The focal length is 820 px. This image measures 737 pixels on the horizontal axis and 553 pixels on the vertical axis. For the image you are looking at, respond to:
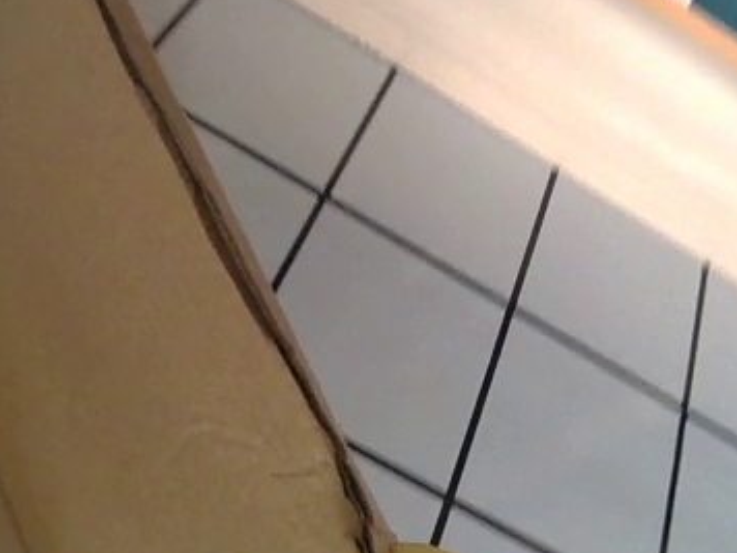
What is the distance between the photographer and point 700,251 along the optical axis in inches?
17.50

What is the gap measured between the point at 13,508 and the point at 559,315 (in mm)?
250

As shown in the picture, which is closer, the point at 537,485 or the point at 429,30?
the point at 537,485

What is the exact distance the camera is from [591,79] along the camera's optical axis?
1.282ft

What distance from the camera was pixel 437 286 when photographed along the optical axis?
14.48 inches

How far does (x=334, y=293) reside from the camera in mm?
344

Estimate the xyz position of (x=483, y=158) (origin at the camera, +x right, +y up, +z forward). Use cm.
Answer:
(5.8, 6.0, 41.7)

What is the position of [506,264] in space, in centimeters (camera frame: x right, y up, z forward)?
(6.5, 0.6, 39.0)

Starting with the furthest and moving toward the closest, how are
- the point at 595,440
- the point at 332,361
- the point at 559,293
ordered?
the point at 559,293 > the point at 595,440 > the point at 332,361

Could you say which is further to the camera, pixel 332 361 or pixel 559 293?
pixel 559 293

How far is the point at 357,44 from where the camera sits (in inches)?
16.54

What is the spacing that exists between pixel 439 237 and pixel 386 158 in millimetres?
46

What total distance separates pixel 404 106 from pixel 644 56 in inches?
4.54

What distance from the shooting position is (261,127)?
37.1cm

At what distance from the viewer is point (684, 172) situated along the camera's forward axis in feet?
1.349

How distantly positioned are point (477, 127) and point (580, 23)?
7.7cm

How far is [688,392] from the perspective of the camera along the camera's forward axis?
397 mm

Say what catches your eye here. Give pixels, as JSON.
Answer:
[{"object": "paper box", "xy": [50, 307]}]
